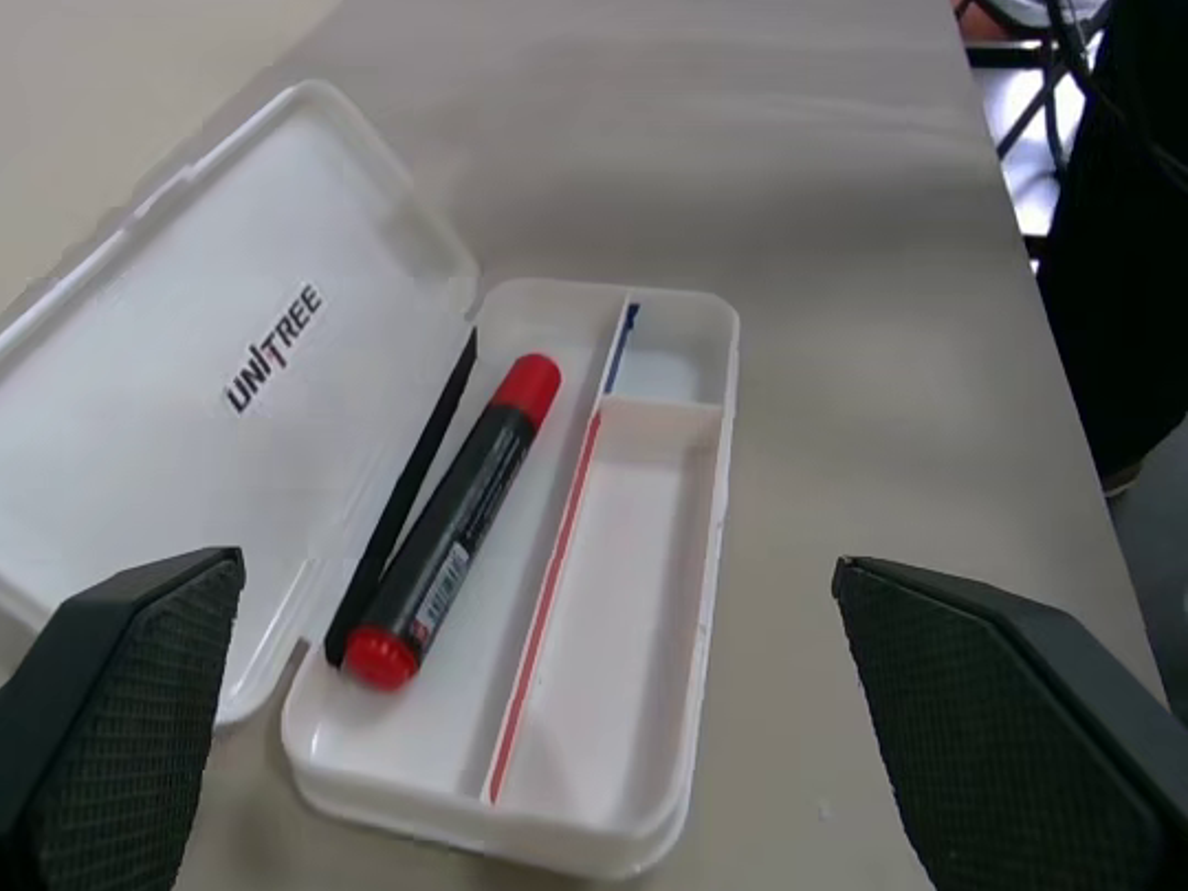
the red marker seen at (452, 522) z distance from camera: 22 cm
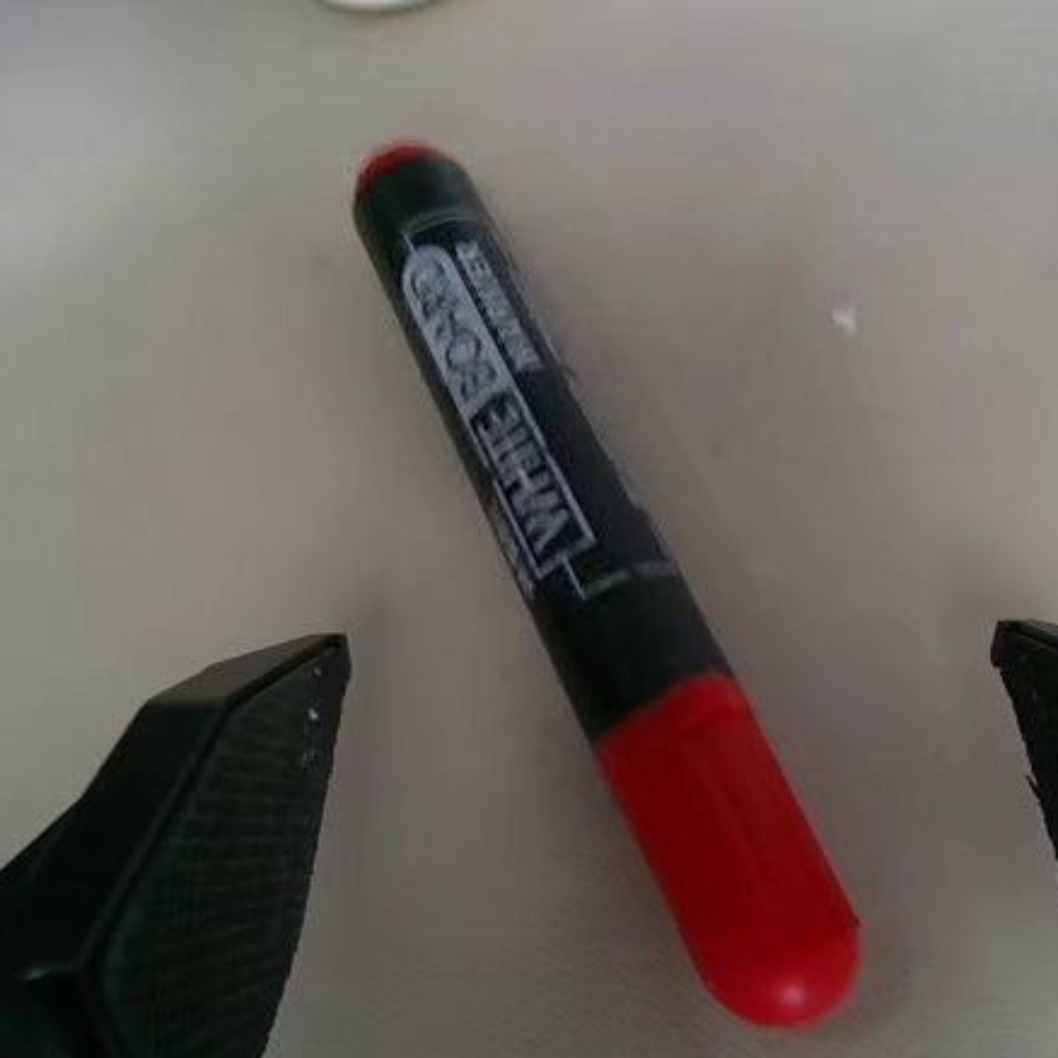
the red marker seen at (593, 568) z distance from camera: 11 cm
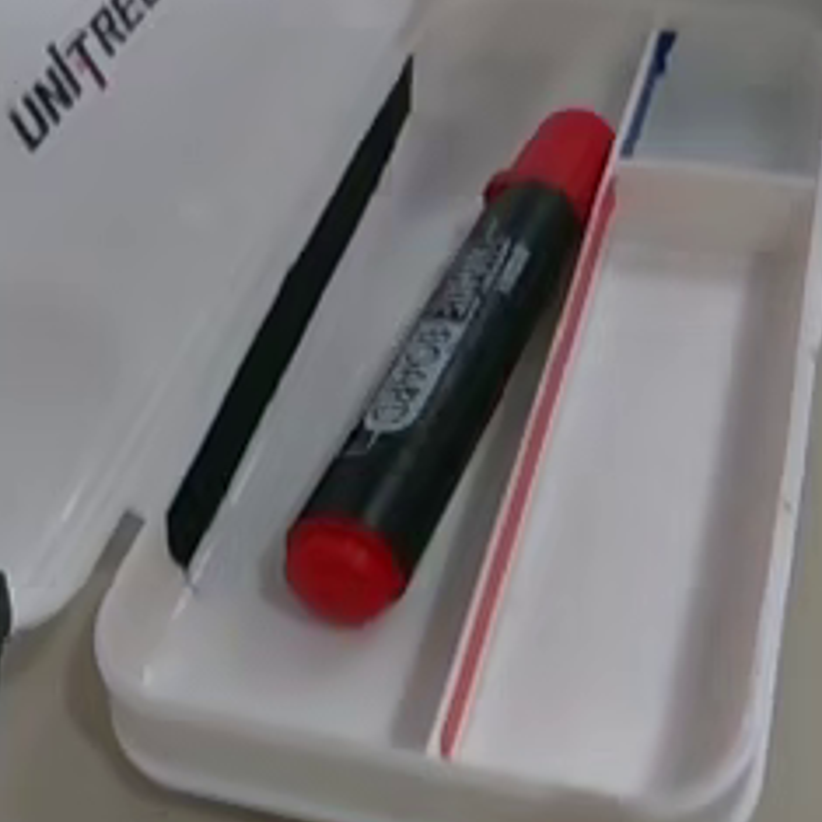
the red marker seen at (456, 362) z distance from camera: 22 cm
